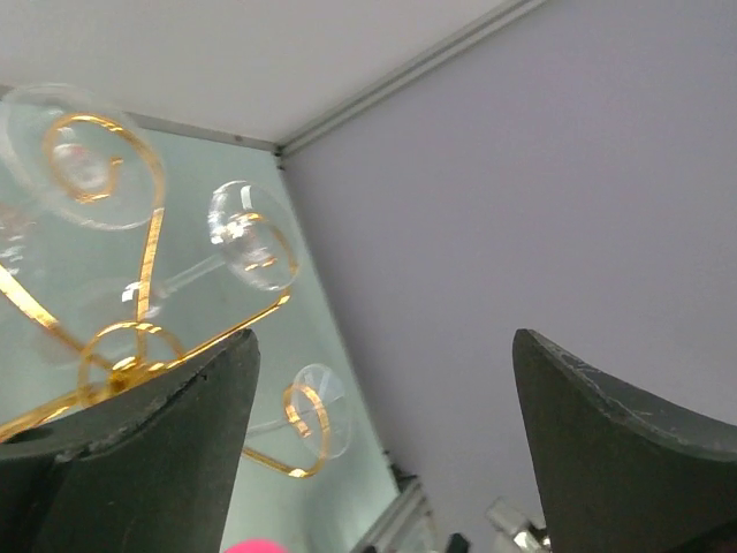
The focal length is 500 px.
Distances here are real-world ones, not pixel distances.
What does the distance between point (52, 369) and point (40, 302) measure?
0.236 feet

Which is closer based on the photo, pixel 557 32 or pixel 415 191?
pixel 557 32

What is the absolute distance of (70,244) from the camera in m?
0.579

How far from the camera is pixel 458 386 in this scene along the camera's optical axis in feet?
3.079

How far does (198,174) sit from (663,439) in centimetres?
81.7

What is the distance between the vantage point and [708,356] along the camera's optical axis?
739 mm

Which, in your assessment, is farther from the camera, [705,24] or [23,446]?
[705,24]

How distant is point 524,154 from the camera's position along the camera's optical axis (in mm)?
837

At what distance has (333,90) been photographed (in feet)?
2.948

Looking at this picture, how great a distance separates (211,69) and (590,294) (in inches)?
26.84

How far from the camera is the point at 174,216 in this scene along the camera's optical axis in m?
0.728

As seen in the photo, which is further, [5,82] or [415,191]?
[415,191]

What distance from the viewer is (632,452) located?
7.4 cm

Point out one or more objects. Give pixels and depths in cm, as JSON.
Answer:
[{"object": "gold scrolls", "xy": [145, 259], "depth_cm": 64.2}]

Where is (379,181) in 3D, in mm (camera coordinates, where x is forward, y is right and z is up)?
(970, 23, 186)

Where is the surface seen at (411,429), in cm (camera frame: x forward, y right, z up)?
(99.6, 8.8, -30.8)

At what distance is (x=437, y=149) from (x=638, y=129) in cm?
33.6

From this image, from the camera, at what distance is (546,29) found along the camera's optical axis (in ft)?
2.615
